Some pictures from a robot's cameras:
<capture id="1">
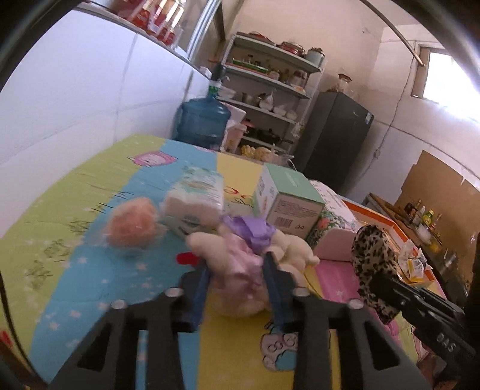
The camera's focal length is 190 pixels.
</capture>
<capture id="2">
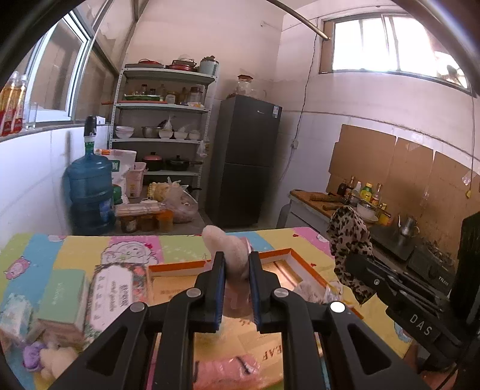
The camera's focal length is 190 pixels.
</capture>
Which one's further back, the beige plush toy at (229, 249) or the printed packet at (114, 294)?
printed packet
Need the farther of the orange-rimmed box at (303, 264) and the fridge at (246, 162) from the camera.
fridge
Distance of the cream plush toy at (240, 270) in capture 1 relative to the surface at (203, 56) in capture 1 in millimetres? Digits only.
2049
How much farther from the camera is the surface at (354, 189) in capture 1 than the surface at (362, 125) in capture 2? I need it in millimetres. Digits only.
758
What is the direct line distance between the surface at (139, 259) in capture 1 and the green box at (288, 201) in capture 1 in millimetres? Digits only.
160
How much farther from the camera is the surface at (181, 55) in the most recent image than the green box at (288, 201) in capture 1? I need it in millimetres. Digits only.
1159
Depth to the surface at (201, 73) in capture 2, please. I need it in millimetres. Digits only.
1498
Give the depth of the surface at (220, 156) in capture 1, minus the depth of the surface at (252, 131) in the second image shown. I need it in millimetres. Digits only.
-1345
